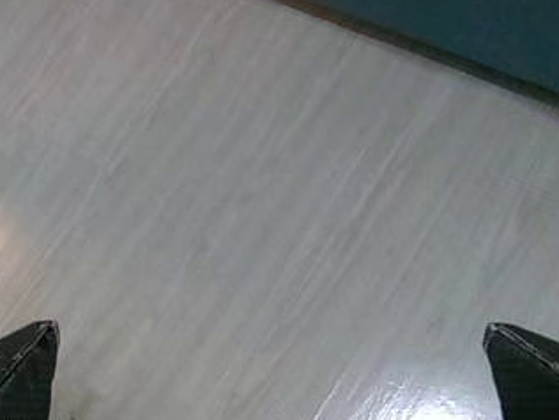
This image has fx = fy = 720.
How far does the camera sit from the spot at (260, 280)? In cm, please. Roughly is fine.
79 centimeters
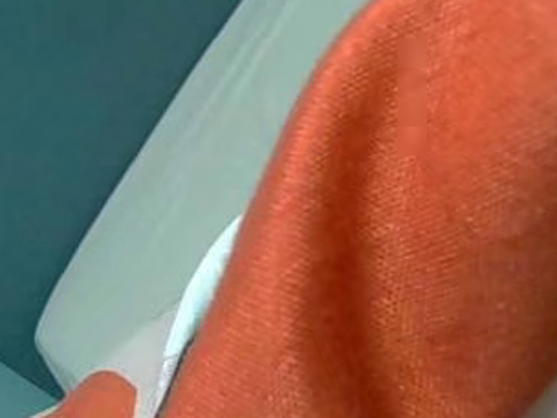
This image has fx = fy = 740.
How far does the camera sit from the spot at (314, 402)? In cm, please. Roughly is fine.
6 centimeters
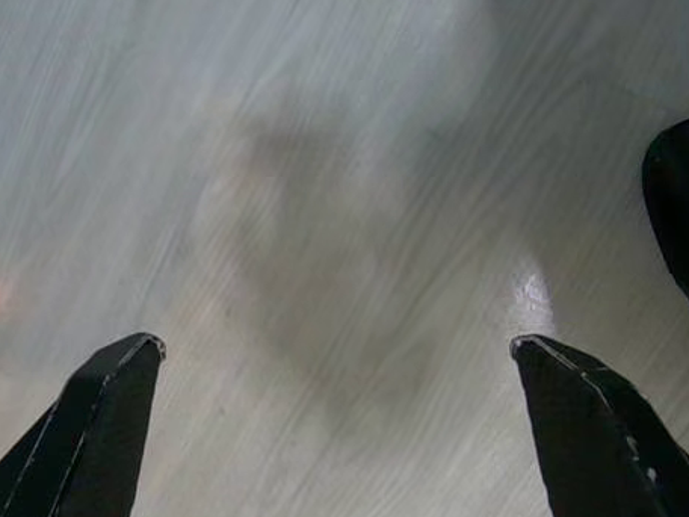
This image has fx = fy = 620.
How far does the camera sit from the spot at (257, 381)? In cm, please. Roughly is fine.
46 centimeters
